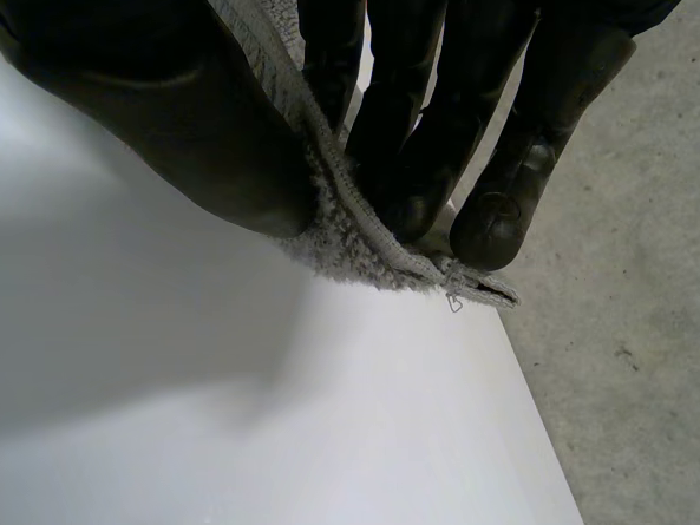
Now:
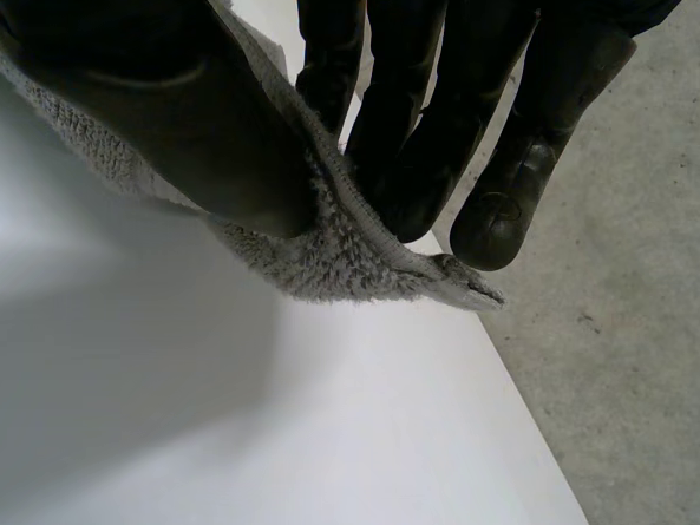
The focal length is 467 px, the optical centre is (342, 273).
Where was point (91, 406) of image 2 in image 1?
[109, 376]
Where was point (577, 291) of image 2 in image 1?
[618, 324]
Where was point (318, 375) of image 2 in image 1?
[351, 376]
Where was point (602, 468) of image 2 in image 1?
[625, 515]
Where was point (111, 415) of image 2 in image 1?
[130, 390]
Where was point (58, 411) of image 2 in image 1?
[72, 376]
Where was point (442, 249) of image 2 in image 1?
hidden
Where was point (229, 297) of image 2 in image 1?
[269, 278]
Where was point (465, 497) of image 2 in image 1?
out of view
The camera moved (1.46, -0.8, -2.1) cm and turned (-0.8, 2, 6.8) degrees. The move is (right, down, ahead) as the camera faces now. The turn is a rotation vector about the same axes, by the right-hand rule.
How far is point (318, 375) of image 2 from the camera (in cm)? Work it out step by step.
In image 1: (351, 376)
Lens distortion: small
Without the rotation = (351, 376) rotated by (0.8, -2, -6.8) degrees = (346, 368)
Shift in x = 346 - 318 = 28 px
Pixels from centre = 346 - 342 = 4 px
Depth = (focal length × move right - pixels from centre × move ahead) / shift = (467 × 1.46 - 4 × (-2.1)) / 28 = (681.82 - (-8.4)) / 28 = 690.22 / 28 = 24.7 cm
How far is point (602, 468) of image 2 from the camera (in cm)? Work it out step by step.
In image 1: (625, 515)
Lens distortion: small
Without the rotation = (625, 515) rotated by (0.8, -2, -6.8) degrees = (627, 469)
Shift in x = 627 - 602 = 25 px
Pixels from centre = 627 - 342 = 285 px
Depth = (focal length × move right - pixels from centre × move ahead) / shift = (467 × 1.46 - 285 × (-2.1)) / 25 = (681.82 - (-598.5)) / 25 = 1280.32 / 25 = 51.2 cm
